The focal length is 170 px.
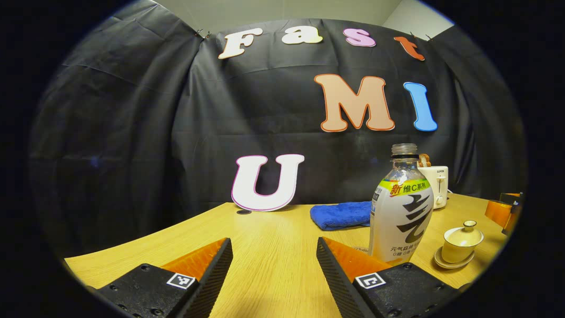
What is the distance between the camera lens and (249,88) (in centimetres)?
68.1

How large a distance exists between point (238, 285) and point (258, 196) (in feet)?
1.372

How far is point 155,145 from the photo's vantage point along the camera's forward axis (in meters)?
0.616

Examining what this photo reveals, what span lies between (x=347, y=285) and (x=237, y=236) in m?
0.329

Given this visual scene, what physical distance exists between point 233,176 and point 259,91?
0.431m

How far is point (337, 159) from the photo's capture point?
663 mm

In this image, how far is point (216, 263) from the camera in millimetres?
88

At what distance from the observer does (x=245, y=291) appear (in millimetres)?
148

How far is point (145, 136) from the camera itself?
57.3 centimetres

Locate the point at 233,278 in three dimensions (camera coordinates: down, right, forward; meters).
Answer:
(0.194, -0.069, 0.176)

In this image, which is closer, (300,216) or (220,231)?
(220,231)

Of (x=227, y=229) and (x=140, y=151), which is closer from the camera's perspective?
(x=227, y=229)

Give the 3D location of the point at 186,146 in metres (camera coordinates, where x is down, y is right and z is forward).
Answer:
(-0.070, -0.427, 0.667)

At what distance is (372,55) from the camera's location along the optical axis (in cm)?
65.3

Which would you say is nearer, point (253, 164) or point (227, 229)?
point (227, 229)

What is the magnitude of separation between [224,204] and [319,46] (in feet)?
3.194

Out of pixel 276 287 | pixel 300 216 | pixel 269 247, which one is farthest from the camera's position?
pixel 300 216

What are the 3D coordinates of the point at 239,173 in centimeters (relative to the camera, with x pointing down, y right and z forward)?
(6.3, -16.6, 63.1)

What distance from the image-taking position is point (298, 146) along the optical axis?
0.663 metres

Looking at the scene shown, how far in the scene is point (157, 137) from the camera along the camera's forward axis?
623 mm

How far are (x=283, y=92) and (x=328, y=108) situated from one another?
20.8cm

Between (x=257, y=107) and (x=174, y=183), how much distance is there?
0.541 metres

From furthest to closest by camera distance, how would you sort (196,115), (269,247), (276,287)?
(196,115)
(269,247)
(276,287)
